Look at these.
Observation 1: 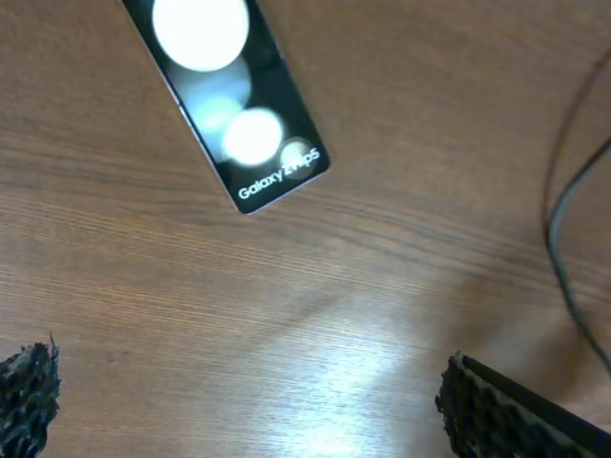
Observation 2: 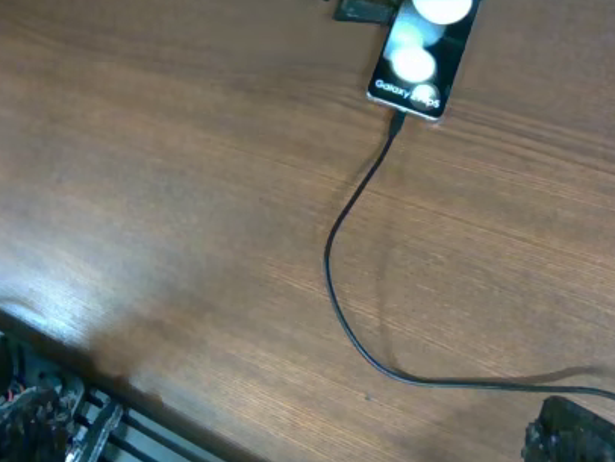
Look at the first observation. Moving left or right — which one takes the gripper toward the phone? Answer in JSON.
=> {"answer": "left"}
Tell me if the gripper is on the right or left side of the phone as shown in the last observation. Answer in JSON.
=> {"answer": "left"}
